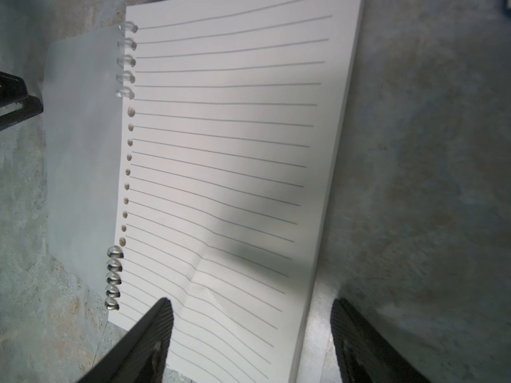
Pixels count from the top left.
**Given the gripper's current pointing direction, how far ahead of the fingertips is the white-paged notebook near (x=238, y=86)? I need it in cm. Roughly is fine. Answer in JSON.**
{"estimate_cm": 6}

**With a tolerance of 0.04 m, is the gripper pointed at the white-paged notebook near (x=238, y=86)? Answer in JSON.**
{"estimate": false}

